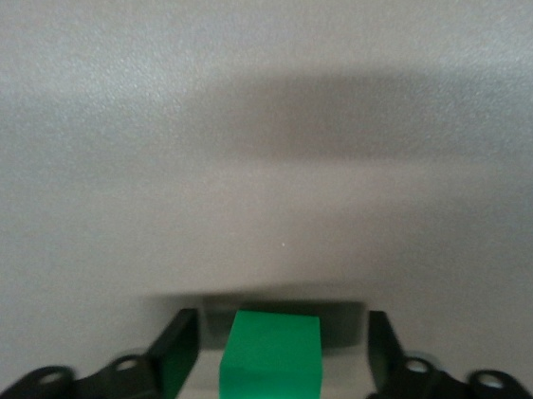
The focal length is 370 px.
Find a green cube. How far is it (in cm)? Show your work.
Position in the image: (272, 368)
Opposite edges: (219, 366), (322, 370)
Apparent span = sqrt((322 - 219)**2 + (370 - 366)**2) = 103 px
Real span ~ 3.5 cm
Depth = focal length * real span / apparent span = 370 * 3.5 / 103 = 12.6 cm
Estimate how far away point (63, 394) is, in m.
0.099
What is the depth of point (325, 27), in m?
0.121
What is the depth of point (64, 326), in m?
0.142
